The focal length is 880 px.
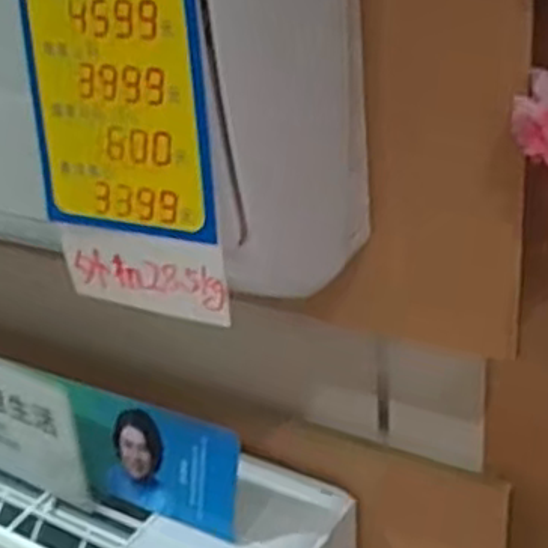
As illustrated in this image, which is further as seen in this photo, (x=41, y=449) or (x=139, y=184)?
(x=41, y=449)

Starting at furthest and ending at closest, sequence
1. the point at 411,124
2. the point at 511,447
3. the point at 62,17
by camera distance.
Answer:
the point at 511,447, the point at 411,124, the point at 62,17

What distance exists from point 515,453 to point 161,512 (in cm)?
31.1

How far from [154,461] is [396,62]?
1.300 ft

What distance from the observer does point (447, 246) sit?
2.018 ft

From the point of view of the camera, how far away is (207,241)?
0.494m

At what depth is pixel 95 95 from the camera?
1.593ft

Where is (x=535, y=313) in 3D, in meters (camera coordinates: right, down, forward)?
(0.204, 0.031, 0.690)

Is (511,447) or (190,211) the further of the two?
(511,447)

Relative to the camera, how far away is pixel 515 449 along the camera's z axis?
75.5 centimetres

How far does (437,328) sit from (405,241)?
72 millimetres

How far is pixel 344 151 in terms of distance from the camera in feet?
1.923

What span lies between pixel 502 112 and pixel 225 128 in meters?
0.201

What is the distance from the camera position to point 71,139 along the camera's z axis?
50.9 centimetres

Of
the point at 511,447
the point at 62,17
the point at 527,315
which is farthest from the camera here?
the point at 511,447

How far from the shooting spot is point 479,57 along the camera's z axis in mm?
565

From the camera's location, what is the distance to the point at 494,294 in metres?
0.622

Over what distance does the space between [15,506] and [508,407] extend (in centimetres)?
48.0

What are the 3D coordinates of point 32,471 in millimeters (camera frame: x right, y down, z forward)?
(-227, 186, 821)

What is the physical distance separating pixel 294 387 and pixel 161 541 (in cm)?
32.5

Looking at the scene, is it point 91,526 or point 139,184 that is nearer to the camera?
point 139,184

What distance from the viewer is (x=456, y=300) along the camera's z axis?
2.067ft

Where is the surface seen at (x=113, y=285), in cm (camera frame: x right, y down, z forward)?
(-10.0, 0.7, 55.0)
